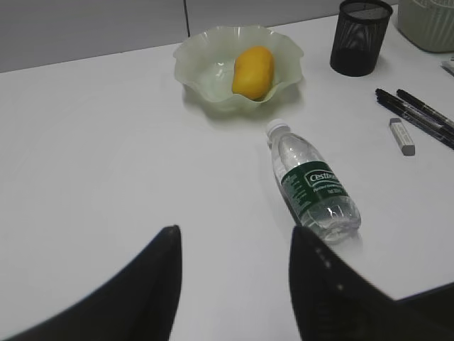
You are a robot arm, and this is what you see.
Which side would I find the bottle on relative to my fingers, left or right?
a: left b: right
b

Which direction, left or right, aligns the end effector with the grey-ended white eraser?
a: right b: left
a

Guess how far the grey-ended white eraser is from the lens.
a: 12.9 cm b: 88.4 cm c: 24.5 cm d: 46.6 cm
d

